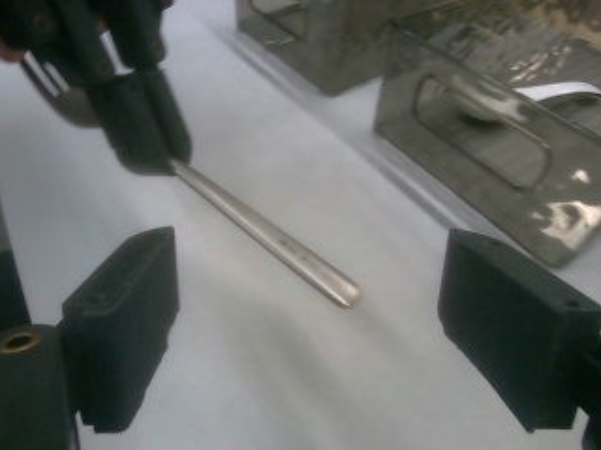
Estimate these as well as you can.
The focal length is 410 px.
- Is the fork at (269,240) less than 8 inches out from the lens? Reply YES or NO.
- YES
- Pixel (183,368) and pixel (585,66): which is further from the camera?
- Of pixel (183,368) and pixel (585,66), the one farther from the camera is pixel (585,66).
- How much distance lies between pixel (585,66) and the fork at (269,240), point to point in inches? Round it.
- The vector from pixel (585,66) to the fork at (269,240) has a length of 15 inches.
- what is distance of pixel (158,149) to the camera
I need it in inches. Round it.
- The distance between the camera and pixel (158,149) comes out to 6 inches.
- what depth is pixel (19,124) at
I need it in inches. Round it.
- Pixel (19,124) sits 11 inches from the camera.
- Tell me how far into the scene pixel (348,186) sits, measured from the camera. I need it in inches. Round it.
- From the lens, pixel (348,186) is about 10 inches away.
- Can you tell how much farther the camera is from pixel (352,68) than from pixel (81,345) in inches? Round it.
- The additional distance from the camera to pixel (352,68), beyond pixel (81,345), is 10 inches.
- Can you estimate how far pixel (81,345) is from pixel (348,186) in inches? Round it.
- The segment joining pixel (348,186) and pixel (81,345) has a length of 8 inches.
